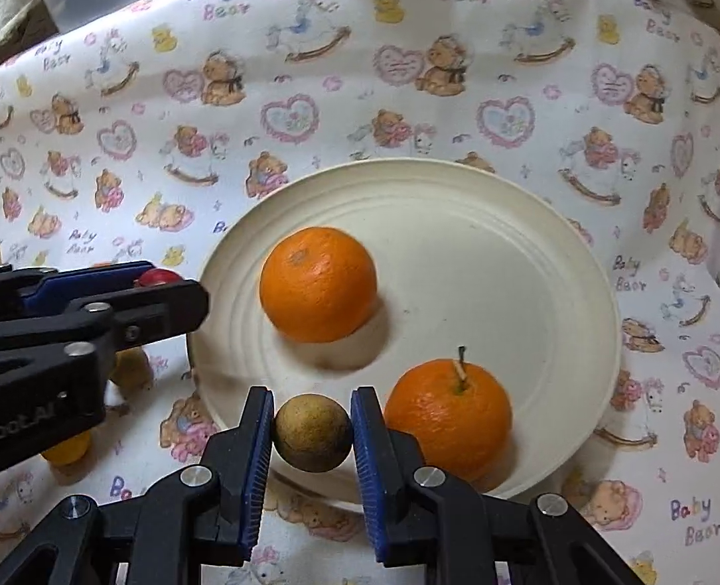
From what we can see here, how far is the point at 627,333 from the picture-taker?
0.665ft

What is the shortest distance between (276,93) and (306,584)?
24.9 cm

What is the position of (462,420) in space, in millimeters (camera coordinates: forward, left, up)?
(120, -32, -39)

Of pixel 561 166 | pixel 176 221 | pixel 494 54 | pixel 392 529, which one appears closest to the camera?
pixel 392 529

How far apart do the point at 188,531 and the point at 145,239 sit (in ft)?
0.766

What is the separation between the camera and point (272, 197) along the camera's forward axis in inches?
8.58

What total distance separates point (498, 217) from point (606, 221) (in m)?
0.074

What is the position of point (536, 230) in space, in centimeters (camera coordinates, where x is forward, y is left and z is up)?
(20.5, -9.6, 3.3)

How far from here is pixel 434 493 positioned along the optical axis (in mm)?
72

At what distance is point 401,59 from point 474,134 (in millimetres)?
63

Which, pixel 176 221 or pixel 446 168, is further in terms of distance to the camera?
pixel 176 221

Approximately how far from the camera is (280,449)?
106 mm

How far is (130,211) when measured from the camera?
26.3cm

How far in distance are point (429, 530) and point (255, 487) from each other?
37 millimetres

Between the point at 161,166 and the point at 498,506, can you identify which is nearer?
the point at 498,506

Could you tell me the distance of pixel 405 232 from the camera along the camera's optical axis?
0.222 metres

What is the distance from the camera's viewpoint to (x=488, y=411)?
0.121 metres

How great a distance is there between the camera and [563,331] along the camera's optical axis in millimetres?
173

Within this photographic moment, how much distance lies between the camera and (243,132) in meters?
0.238

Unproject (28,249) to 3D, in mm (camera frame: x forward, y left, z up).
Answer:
(255, 273, 37)

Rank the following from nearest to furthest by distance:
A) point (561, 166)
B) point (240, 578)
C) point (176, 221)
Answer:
1. point (240, 578)
2. point (561, 166)
3. point (176, 221)

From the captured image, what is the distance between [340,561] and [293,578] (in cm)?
1.8

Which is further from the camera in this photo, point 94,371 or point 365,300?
point 365,300
